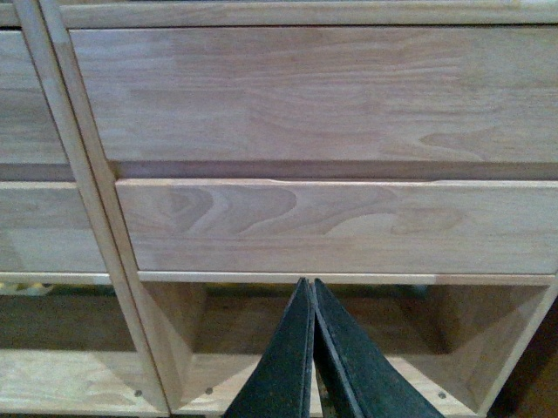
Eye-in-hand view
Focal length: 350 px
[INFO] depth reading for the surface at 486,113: 34 centimetres.
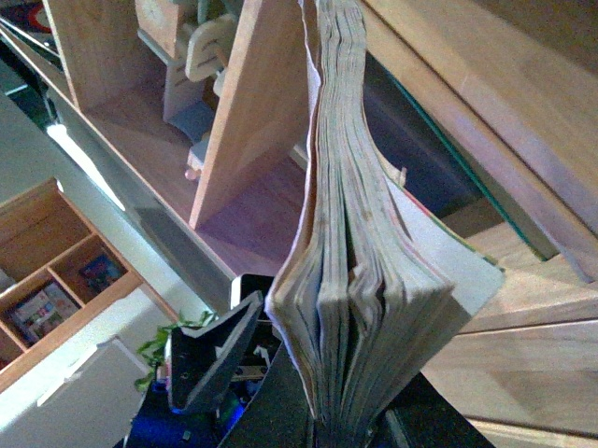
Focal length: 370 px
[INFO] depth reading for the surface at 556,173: 22 centimetres.
